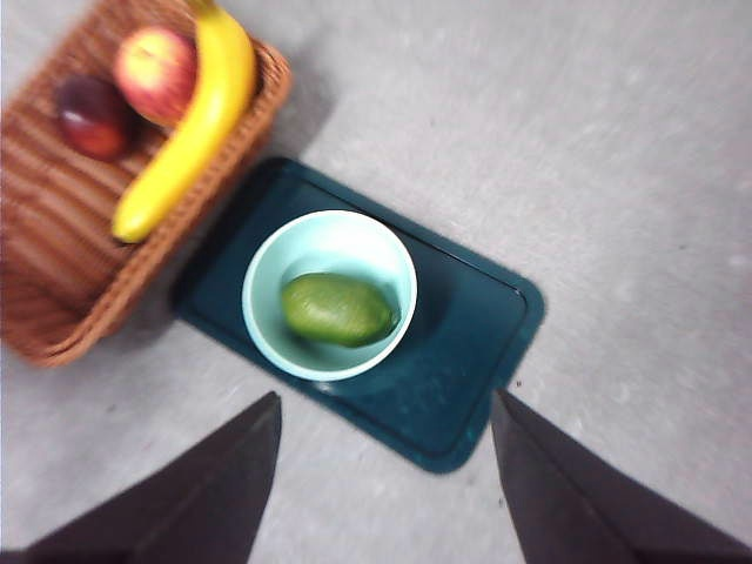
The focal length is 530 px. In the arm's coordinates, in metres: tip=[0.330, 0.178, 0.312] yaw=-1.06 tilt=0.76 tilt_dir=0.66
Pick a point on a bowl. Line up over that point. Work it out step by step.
Bowl: pixel (337, 241)
Going straight down, the gripper lands at: (434, 464)
Offset right in the picture: about -0.068 m
Offset up in the picture: about 0.157 m
Picture right, in the arm's axes = (cos(yaw), sin(yaw)) = (cos(-1.06), sin(-1.06)) = (0.489, -0.872)
Picture up, in the arm's axes = (-sin(yaw), cos(yaw)) = (0.872, 0.489)
Move = offset right * picture right + offset up * picture up = -0.068 * (0.489, -0.872) + 0.157 * (0.872, 0.489) = (0.104, 0.136) m
Goal = tip + move = (0.330, 0.178) + (0.104, 0.136) = (0.434, 0.314) m
Length of the move = sqrt(0.104^2 + 0.136^2) = 0.171 m
Lined up before moving (within 0.02 m)? 0.171 >= 0.02, so no
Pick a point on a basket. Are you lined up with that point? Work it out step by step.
Basket: pixel (74, 282)
Going straight down, the gripper lands at: (434, 464)
Offset right in the picture: about -0.289 m
Offset up in the picture: about 0.138 m
Picture right, in the arm's axes = (cos(yaw), sin(yaw)) = (cos(-1.06), sin(-1.06)) = (0.489, -0.872)
Picture up, in the arm's axes = (-sin(yaw), cos(yaw)) = (0.872, 0.489)
Move = offset right * picture right + offset up * picture up = -0.289 * (0.489, -0.872) + 0.138 * (0.872, 0.489) = (-0.021, 0.319) m
Goal = tip + move = (0.330, 0.178) + (-0.021, 0.319) = (0.309, 0.497) m
Length of the move = sqrt((-0.021)^2 + 0.319^2) = 0.320 m
Lined up (within 0.02 m)? 0.320 >= 0.02, so no
